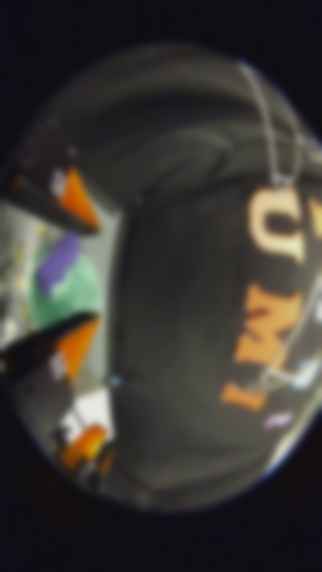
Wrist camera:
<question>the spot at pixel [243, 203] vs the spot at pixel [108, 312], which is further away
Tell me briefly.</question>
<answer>The spot at pixel [108, 312] is deeper.</answer>
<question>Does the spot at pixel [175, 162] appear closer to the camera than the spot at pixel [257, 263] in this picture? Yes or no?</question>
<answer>no</answer>
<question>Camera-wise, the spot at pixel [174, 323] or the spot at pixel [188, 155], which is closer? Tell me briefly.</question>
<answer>Pretty sure it's the spot at pixel [188, 155].</answer>
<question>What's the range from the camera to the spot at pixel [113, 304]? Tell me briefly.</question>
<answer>It's 1275 mm away.</answer>
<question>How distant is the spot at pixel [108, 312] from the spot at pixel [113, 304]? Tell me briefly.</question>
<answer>Close to 88 mm.</answer>
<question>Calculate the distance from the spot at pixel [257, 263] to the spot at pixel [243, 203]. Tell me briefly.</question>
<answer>283 mm or so.</answer>
